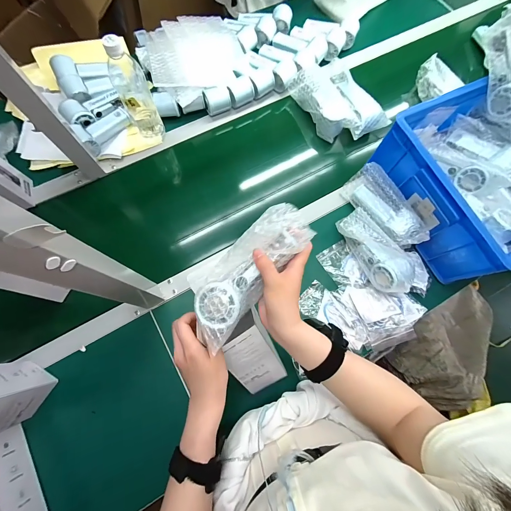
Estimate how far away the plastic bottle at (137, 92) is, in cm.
54.6
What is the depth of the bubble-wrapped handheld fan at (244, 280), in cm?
31.9
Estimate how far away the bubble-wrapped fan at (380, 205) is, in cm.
57.1
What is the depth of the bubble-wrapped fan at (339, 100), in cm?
66.4
